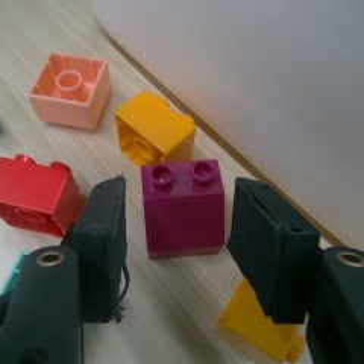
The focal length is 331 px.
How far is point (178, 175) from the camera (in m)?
0.126
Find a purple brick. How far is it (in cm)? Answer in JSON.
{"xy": [182, 205], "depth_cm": 12.2}
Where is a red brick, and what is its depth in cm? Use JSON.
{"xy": [27, 191], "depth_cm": 12.5}
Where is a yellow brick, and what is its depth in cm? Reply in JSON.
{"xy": [258, 325], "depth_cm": 10.2}
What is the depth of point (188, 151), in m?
0.150
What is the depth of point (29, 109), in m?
0.184
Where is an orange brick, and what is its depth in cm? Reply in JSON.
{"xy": [157, 128], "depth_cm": 13.9}
